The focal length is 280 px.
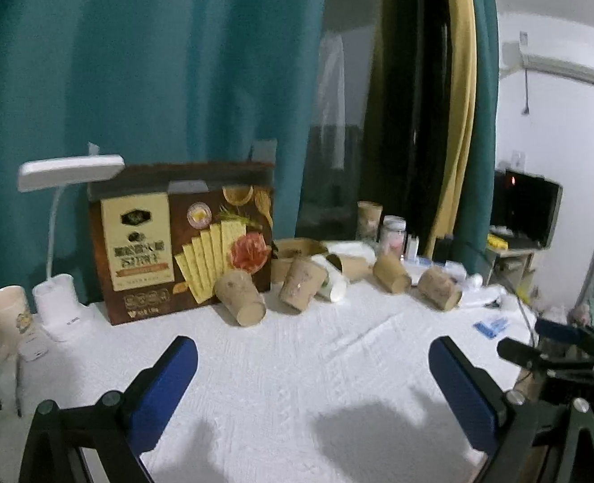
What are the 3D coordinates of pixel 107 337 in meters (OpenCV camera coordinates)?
(-0.317, 0.151, 0.357)

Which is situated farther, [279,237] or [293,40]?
[279,237]

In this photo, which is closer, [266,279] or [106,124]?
[106,124]

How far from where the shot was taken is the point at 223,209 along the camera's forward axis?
460mm

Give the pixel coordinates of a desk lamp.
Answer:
(69, 172)

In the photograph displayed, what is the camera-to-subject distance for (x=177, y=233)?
1.393 feet

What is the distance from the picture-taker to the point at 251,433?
9.64 inches

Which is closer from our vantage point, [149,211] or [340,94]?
[149,211]

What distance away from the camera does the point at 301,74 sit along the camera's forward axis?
1.685 ft

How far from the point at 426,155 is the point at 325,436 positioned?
1.228m

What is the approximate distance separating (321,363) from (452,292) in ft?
1.023

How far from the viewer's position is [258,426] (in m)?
0.256

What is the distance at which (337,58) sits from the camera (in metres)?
1.302

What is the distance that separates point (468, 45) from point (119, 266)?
141.0cm

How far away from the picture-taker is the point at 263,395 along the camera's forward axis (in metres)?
0.303

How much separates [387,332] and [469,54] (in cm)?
117.7

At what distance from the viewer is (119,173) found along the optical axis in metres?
0.346

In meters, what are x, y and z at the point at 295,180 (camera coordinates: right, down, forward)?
(-0.004, -0.140, 0.627)

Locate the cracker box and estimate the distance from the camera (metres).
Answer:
[181, 240], 0.431 metres
